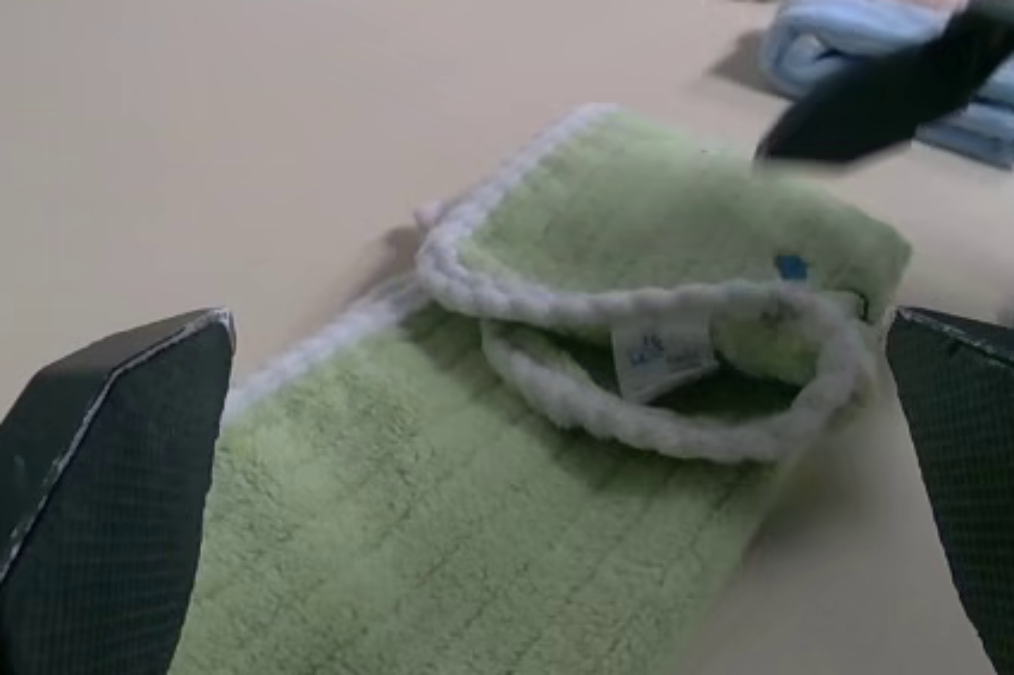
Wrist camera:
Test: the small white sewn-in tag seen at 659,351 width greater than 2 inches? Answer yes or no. No.
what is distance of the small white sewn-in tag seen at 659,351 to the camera Estimated at 227 millimetres.
